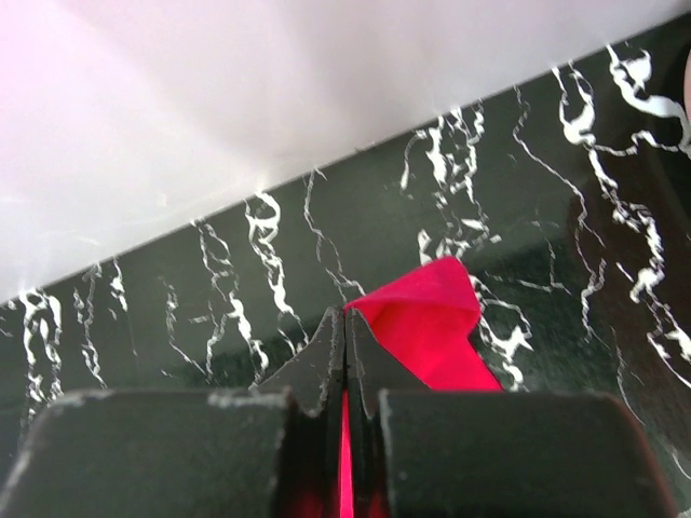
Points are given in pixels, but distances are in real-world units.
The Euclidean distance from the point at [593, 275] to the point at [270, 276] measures 21 centimeters.
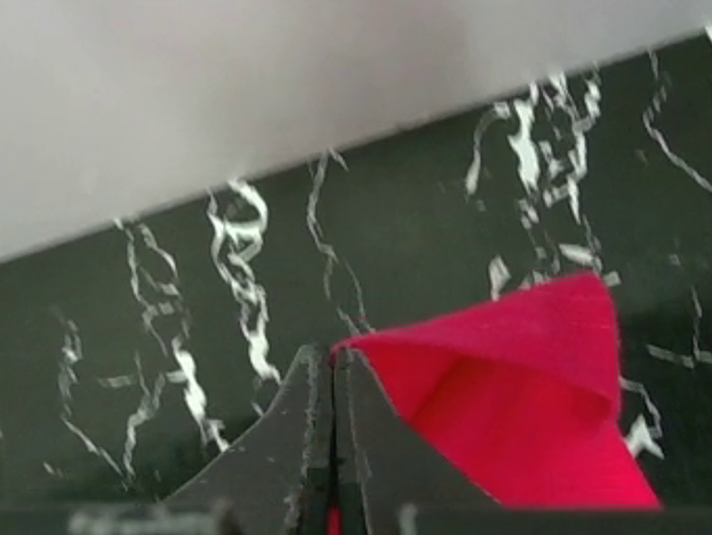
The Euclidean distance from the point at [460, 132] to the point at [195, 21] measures 14 centimeters.
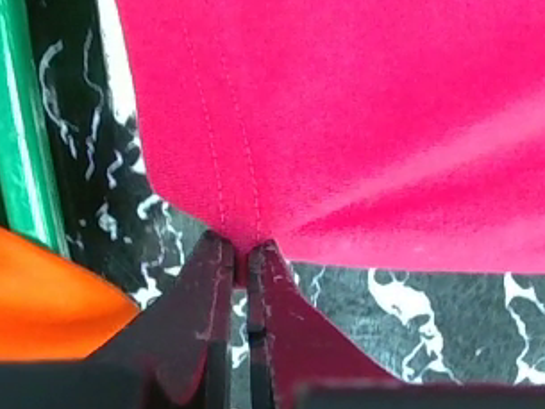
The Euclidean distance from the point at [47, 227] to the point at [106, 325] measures 3 centimeters.
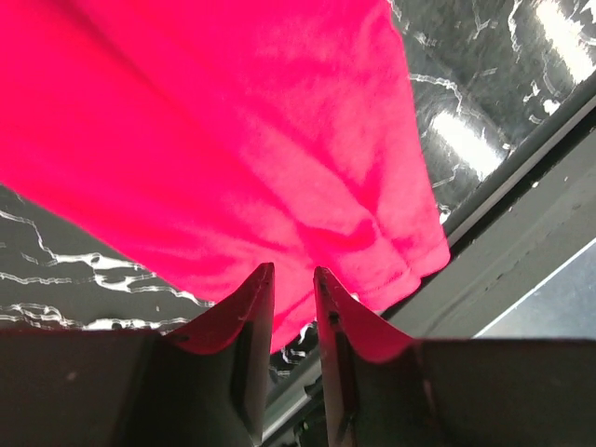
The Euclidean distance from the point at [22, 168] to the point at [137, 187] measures 5 centimeters.
